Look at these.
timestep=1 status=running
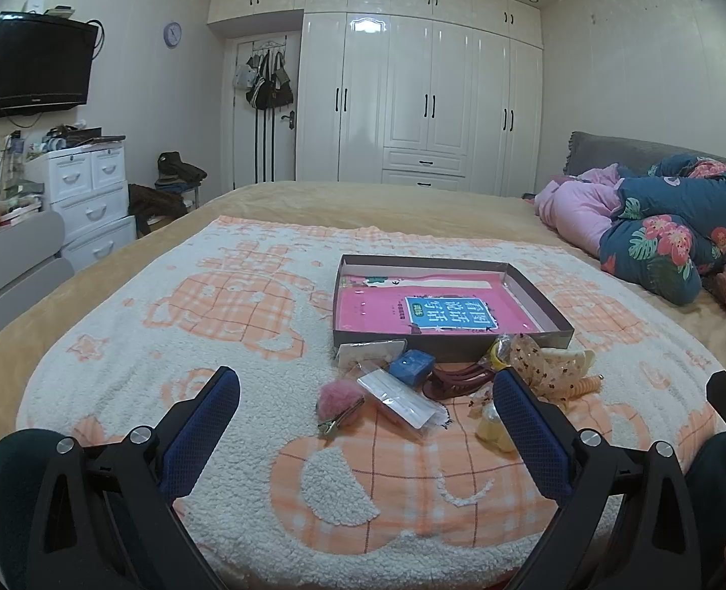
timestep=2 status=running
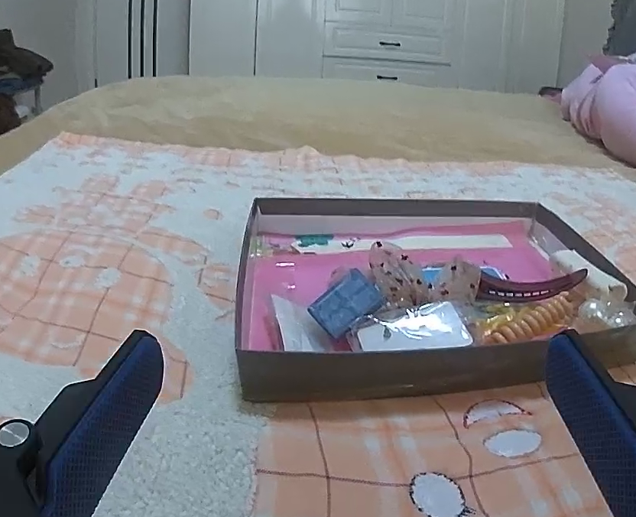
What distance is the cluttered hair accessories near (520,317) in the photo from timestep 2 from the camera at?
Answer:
30cm
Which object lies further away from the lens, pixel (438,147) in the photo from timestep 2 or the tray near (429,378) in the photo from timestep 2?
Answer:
Pixel (438,147) in the photo from timestep 2
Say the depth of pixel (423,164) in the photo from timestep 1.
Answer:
265cm
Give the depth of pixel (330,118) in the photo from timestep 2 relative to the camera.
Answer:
99cm
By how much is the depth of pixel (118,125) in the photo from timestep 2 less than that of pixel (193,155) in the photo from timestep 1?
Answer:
158cm
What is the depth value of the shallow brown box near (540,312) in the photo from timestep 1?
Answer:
41cm
